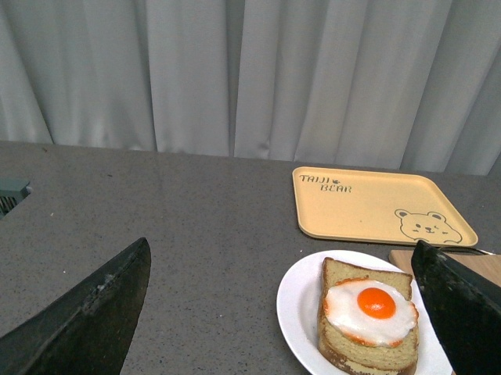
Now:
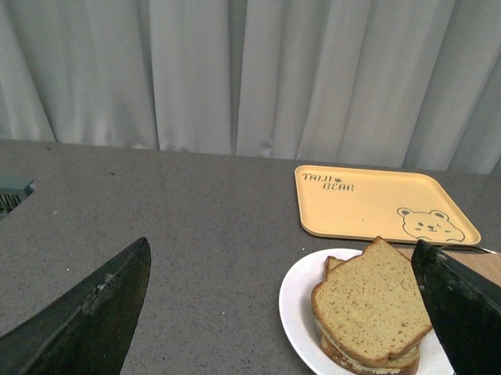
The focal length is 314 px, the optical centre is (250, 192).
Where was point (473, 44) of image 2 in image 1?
[470, 46]
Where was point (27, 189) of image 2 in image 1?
[24, 191]
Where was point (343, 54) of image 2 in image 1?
[340, 56]
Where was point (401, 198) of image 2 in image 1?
[398, 199]
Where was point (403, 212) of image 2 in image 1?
[401, 214]
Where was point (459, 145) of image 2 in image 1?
[456, 147]
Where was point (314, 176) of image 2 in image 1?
[312, 178]
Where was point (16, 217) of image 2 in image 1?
[12, 219]
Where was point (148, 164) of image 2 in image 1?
[145, 166]
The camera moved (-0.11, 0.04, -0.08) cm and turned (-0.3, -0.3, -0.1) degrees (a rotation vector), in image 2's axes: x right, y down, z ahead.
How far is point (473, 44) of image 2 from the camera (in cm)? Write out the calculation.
In image 1: (470, 46)
Lens distortion: small
Without the rotation = (470, 46) rotated by (0.3, 0.3, 0.1) degrees = (473, 44)
Disparity in x = 473 - 473 = 0 px, too small to triangulate
Depth by eye ≈ 59.8 cm
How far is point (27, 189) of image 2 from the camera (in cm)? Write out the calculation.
In image 1: (24, 191)
Lens distortion: small
Without the rotation = (24, 191) rotated by (0.3, 0.3, 0.1) degrees = (26, 189)
Disparity in x = 26 - 27 = -1 px, too small to triangulate
Depth by eye ≈ 60.0 cm
